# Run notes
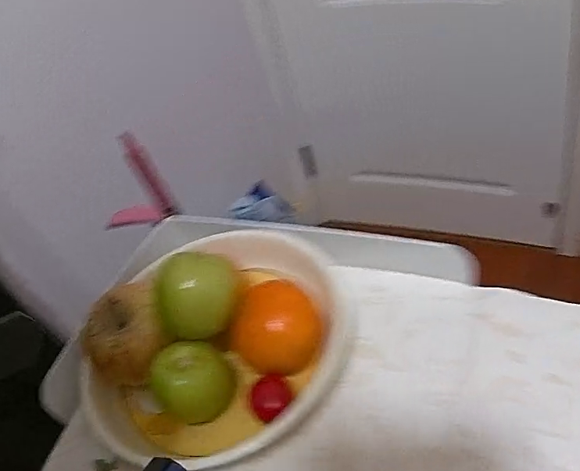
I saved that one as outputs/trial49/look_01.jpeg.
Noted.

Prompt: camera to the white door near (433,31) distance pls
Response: 102.7 centimetres

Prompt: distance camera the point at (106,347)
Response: 29.4 centimetres

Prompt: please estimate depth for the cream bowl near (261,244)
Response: 37.8 centimetres

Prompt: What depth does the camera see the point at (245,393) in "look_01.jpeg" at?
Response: 30.2 centimetres

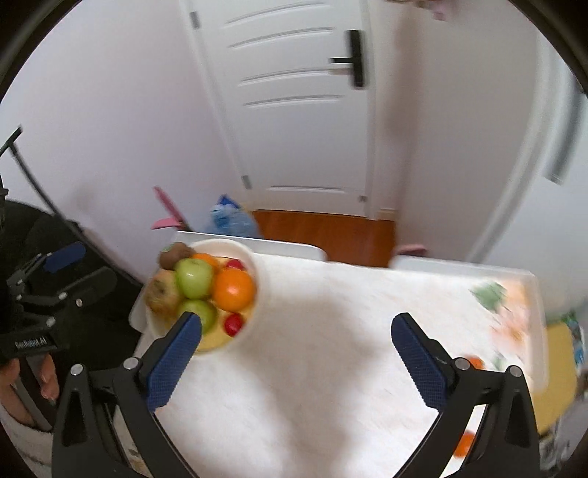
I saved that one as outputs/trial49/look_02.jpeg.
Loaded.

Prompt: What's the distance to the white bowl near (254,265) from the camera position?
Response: 32.5 centimetres

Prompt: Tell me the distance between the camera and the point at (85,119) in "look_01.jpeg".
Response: 84.3 centimetres

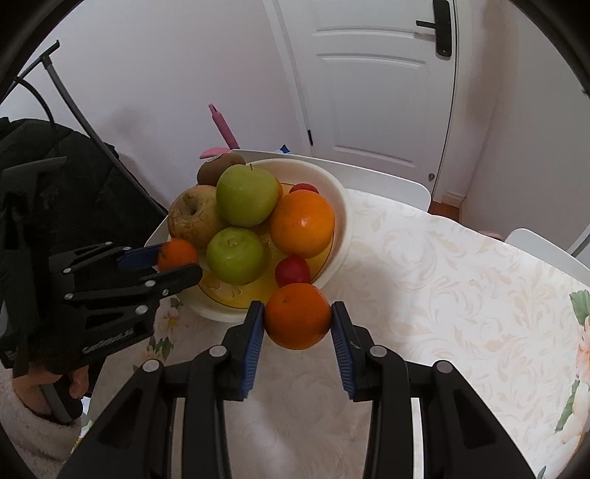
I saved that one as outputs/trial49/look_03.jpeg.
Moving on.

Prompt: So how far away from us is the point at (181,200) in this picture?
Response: 20.3 centimetres

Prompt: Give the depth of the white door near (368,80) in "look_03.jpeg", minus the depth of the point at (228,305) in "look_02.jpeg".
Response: 48.5 centimetres

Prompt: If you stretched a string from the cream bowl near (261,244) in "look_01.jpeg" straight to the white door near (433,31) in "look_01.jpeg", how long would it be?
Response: 88.4 centimetres

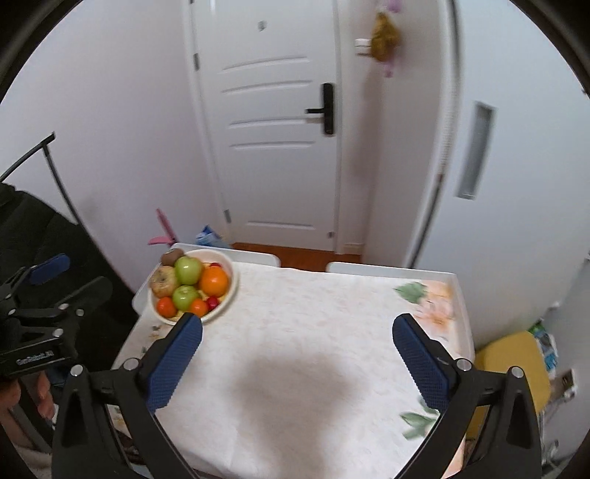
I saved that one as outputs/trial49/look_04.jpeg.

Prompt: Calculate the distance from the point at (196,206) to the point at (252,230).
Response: 46.0 centimetres

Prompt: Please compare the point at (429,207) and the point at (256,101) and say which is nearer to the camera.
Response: The point at (429,207)

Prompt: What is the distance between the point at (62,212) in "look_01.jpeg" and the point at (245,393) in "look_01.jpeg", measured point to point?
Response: 67.3 centimetres

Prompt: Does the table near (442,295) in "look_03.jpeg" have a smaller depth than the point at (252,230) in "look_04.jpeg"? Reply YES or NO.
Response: YES

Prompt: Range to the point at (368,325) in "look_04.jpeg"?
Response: 36.7 centimetres

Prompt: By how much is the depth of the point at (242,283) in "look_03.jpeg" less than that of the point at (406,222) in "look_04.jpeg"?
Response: 30.6 centimetres

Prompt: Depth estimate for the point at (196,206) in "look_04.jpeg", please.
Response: 126.3 centimetres

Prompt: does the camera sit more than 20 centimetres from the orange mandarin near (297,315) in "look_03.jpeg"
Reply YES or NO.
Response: NO

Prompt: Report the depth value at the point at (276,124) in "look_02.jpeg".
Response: 101.0 centimetres

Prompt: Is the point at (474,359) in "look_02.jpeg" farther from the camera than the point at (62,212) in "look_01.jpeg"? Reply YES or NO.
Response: NO

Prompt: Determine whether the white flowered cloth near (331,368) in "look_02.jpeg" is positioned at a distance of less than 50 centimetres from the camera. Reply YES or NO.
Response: YES

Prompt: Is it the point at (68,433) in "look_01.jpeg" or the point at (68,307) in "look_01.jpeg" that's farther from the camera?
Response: The point at (68,307) in "look_01.jpeg"

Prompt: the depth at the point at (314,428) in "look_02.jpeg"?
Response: 20.0 centimetres

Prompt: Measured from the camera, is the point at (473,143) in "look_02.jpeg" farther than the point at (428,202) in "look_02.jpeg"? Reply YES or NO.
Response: NO

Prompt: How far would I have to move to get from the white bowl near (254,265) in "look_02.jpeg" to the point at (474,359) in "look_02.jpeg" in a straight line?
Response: 34.2 centimetres

